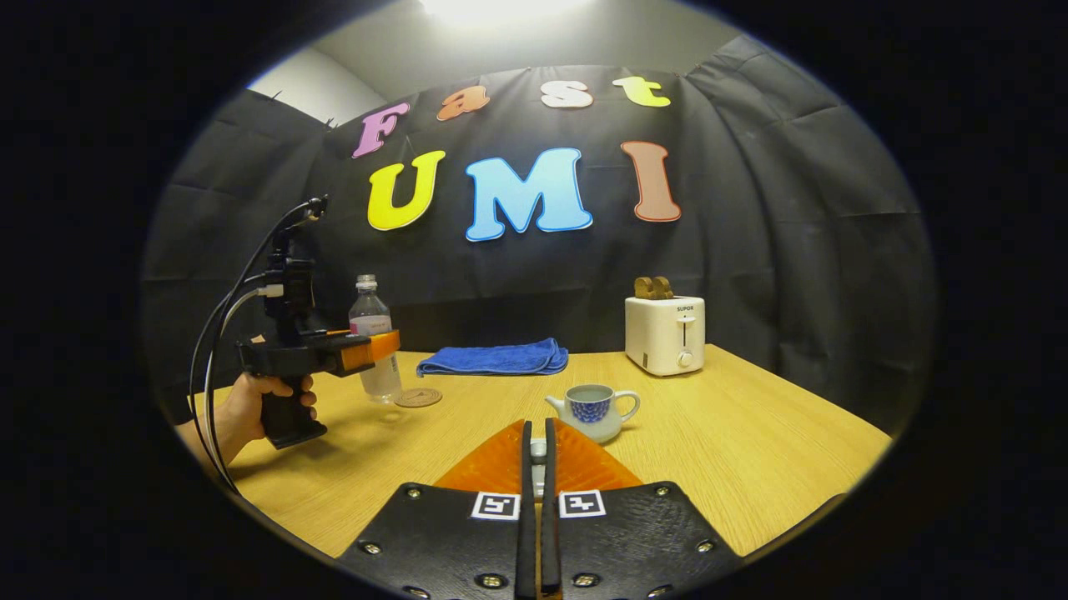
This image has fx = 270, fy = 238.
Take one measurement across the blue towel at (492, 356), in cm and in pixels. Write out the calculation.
Physical size ≈ 34.1 cm
Edge pixels: (427, 358), (568, 355)
Size in the image = √((568 - 427)² + (358 - 355)²) = 141 px
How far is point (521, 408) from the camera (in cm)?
38.2
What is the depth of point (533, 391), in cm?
45.5
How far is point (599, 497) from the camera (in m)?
0.064
